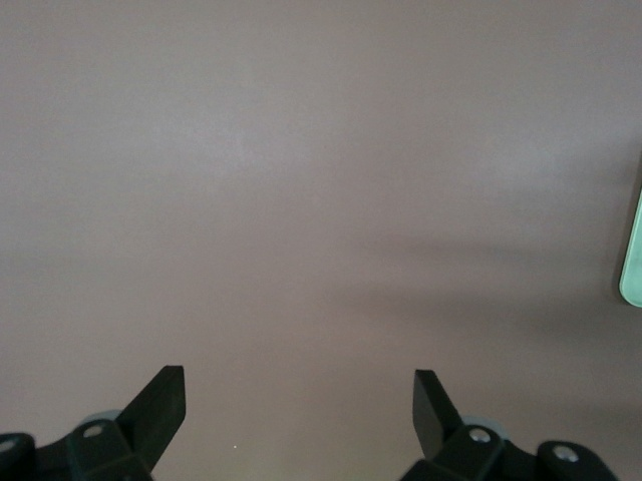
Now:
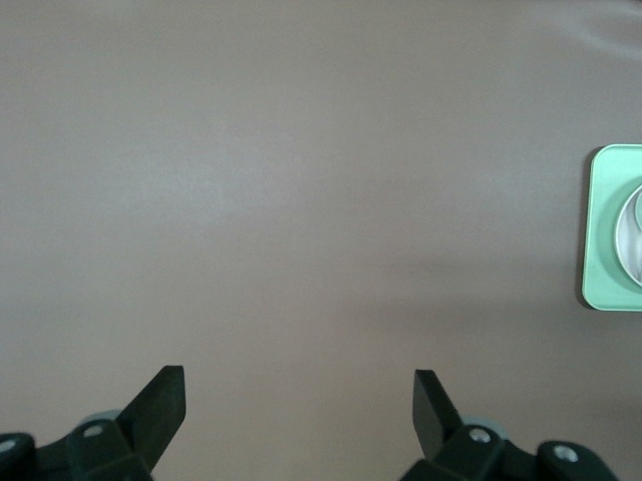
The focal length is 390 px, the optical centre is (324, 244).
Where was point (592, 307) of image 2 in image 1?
[628, 303]
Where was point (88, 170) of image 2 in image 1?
[96, 105]
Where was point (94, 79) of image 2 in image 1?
[107, 0]
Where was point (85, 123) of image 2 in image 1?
[95, 51]
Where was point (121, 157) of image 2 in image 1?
[133, 93]
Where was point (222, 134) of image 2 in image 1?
[246, 77]
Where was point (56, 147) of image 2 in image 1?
[61, 75]
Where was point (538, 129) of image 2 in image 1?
[598, 102]
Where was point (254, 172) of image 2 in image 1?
[278, 123]
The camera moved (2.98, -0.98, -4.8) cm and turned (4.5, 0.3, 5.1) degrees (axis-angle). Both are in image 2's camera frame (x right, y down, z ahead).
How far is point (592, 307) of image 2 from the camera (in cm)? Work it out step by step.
In image 1: (628, 303)
Lens distortion: small
Without the rotation = (628, 303) rotated by (-4.5, -0.3, -5.1) degrees = (634, 307)
Parallax in x = 634 - 592 = 42 px
Pixels from centre = 634 - 324 = 310 px
Depth = (focal length * move right - pixels from centre * move ahead) / parallax = (390 * 2.98 - 310 * (-4.8)) / 42 = (1162.2 - (-1488)) / 42 = 2650.2 / 42 = 63.1 cm
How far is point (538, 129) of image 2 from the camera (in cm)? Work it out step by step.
In image 1: (598, 102)
Lens distortion: small
Without the rotation = (598, 102) rotated by (-4.5, -0.3, -5.1) degrees = (576, 113)
Parallax in x = 576 - 538 = 38 px
Pixels from centre = 576 - 324 = 252 px
Depth = (focal length * move right - pixels from centre * move ahead) / parallax = (390 * 2.98 - 252 * (-4.8)) / 38 = (1162.2 - (-1209.6)) / 38 = 2371.8 / 38 = 62.4 cm
